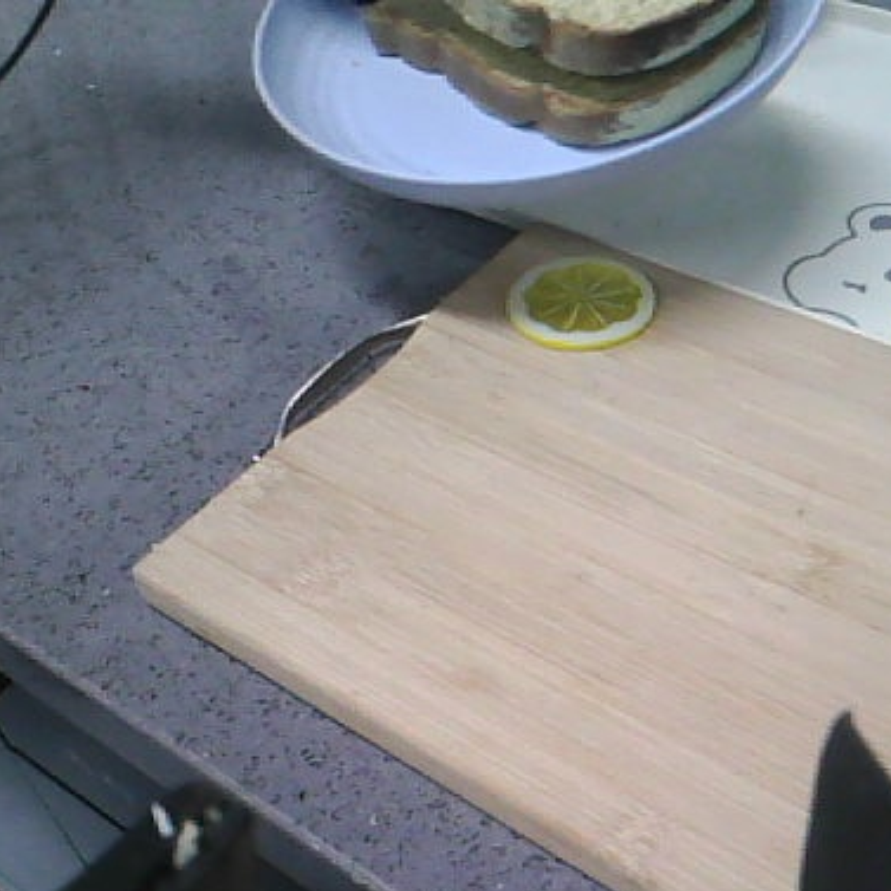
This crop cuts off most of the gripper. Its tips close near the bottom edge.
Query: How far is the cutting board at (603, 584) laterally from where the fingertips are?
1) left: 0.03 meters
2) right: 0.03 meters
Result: 2)
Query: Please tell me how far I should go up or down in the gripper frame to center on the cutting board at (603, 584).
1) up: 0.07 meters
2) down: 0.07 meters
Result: 2)
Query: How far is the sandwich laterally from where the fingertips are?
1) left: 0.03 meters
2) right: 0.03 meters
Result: 2)
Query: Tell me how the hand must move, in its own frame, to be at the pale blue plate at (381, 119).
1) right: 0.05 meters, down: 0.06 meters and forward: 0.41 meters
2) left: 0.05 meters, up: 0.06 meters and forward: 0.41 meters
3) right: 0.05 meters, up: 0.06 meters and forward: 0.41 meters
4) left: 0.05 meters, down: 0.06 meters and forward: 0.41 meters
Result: 2)
